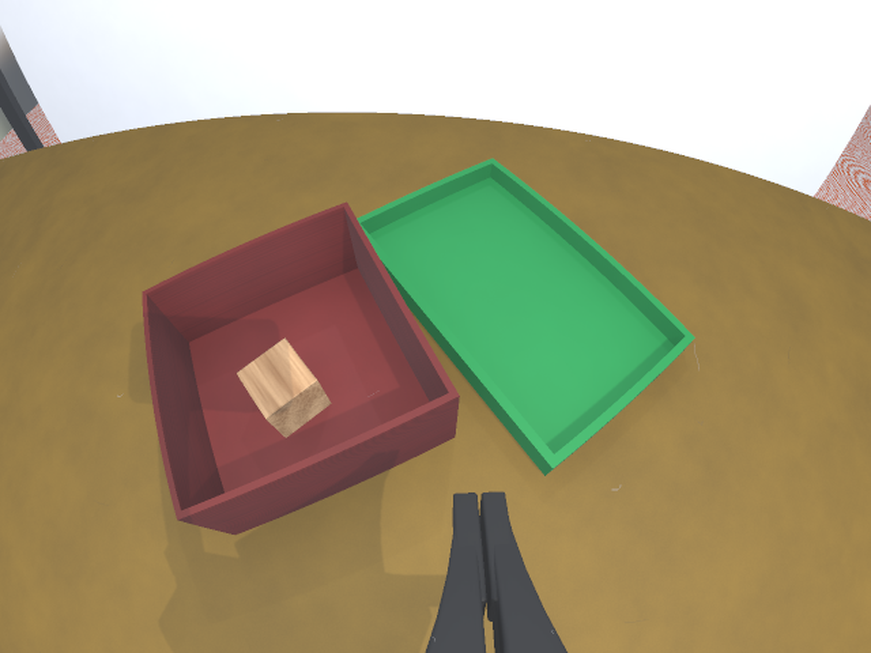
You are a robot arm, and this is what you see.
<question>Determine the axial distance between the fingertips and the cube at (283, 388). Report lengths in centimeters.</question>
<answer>roughly 8.2 cm</answer>
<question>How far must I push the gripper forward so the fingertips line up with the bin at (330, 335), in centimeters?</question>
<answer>roughly 13.9 cm</answer>
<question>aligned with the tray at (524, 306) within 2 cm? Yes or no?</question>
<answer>no</answer>
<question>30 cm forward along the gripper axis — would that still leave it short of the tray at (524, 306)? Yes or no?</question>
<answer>no</answer>
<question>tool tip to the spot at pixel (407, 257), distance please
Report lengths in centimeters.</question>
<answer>roughly 19.0 cm</answer>
